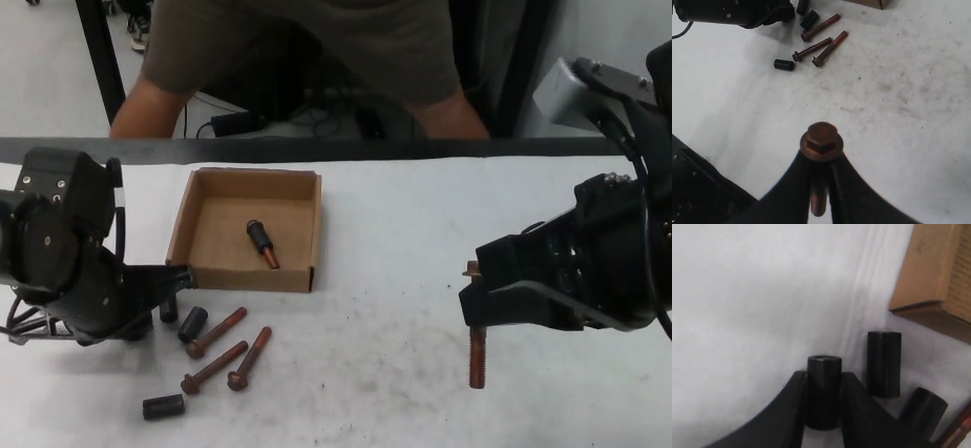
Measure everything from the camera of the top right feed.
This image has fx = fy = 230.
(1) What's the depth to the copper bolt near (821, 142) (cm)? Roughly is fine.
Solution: 10
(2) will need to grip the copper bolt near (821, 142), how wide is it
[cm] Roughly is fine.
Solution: 2
